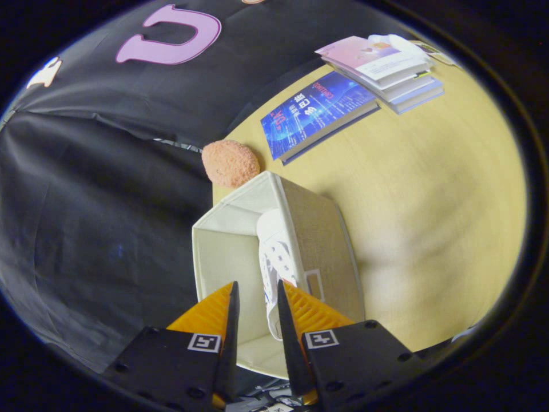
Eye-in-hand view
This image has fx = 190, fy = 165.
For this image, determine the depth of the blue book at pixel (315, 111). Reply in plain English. Relative to the camera, the blue book at pixel (315, 111) sits at a depth of 34.7 centimetres.
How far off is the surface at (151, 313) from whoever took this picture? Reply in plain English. The surface at (151, 313) appears at a camera distance of 39.6 centimetres.
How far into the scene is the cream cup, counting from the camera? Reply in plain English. This photo doesn't show any cream cup.
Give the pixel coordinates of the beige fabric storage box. (324, 240)
